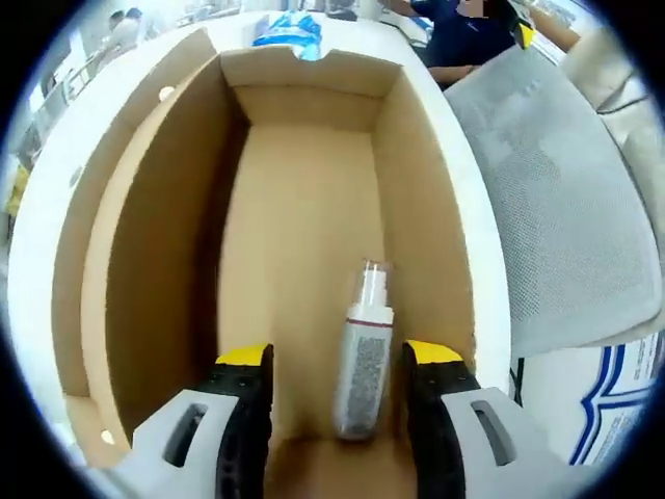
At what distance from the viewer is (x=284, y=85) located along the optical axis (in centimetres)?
14.6

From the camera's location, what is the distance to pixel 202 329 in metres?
0.12

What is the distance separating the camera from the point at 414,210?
132 millimetres

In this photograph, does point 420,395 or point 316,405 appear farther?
point 316,405

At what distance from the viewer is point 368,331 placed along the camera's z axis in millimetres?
122

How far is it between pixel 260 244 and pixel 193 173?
73mm

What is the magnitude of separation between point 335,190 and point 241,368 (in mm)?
149

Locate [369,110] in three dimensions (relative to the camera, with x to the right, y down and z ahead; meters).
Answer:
(0.028, -0.132, 0.181)

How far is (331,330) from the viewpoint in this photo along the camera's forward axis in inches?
5.72

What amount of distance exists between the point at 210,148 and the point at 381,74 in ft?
0.49

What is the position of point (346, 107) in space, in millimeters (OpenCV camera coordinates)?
(6, -132, 177)

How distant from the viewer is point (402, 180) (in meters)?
0.15

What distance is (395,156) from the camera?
15.7 centimetres

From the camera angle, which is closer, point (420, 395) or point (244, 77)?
point (420, 395)

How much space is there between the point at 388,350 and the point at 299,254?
0.09 metres

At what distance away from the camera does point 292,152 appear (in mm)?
185

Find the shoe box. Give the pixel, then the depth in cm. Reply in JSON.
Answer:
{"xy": [156, 260], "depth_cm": 8.7}

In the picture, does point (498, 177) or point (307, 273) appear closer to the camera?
point (307, 273)
